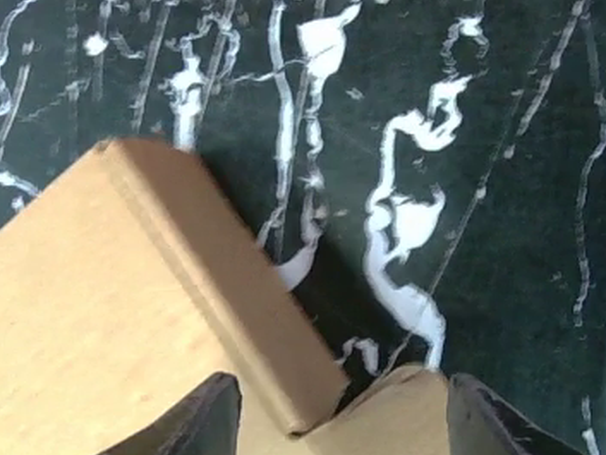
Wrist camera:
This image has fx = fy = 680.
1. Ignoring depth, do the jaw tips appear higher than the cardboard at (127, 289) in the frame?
no
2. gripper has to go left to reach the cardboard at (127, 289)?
yes
